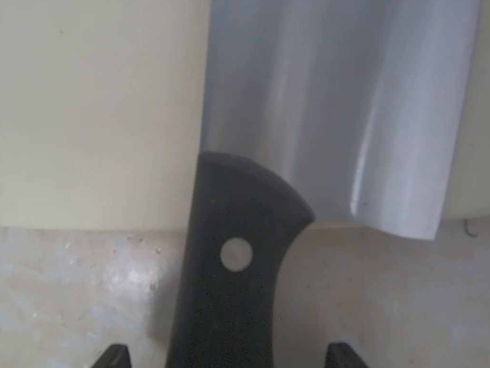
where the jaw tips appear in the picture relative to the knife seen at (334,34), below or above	Below.
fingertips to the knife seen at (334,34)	9 cm.
